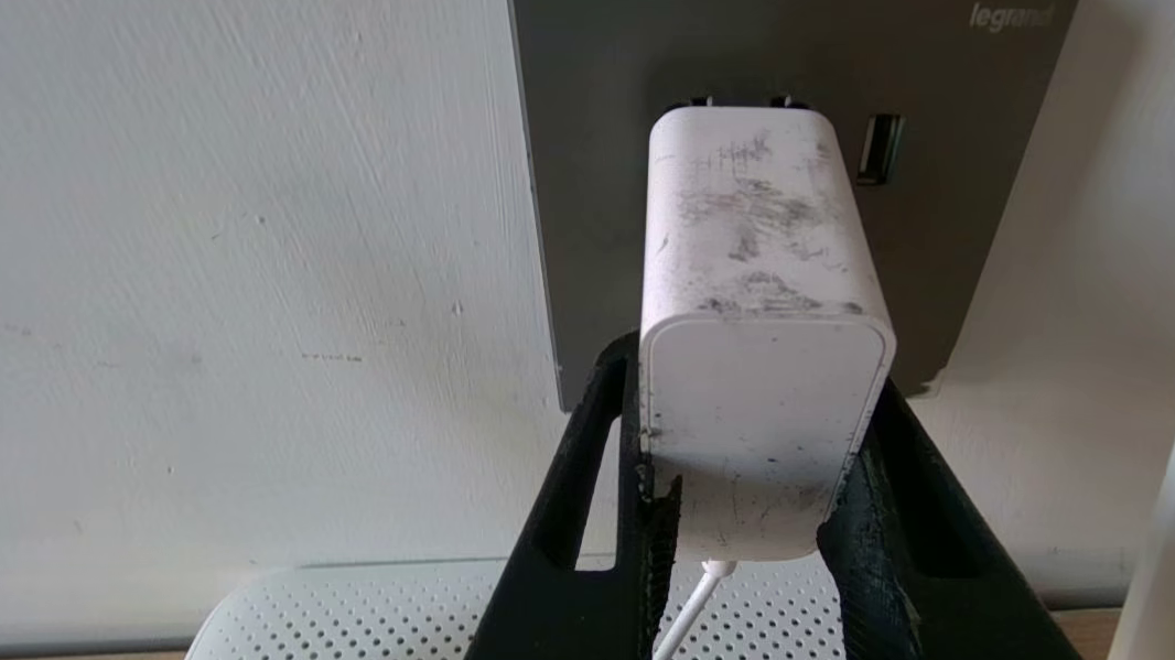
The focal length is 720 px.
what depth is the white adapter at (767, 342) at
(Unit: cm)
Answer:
8.3 cm
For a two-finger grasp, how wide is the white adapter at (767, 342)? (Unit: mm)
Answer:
29 mm
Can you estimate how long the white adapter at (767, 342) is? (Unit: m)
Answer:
0.070 m
